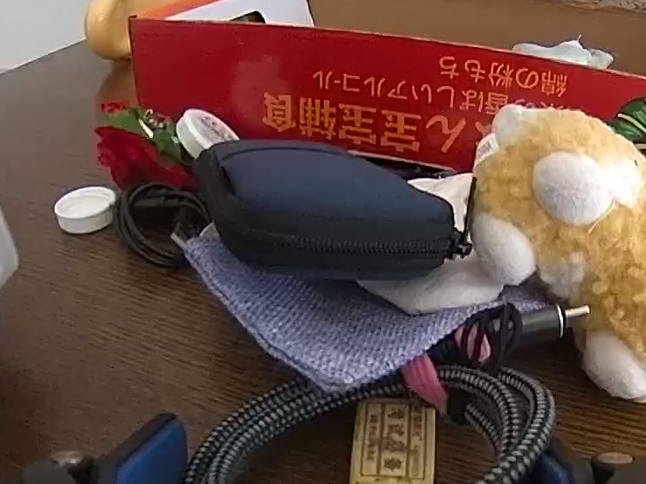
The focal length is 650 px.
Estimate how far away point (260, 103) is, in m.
0.332
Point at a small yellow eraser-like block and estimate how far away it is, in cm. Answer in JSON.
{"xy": [393, 454], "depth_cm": 16.4}
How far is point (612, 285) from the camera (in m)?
0.172
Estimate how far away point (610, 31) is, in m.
0.442
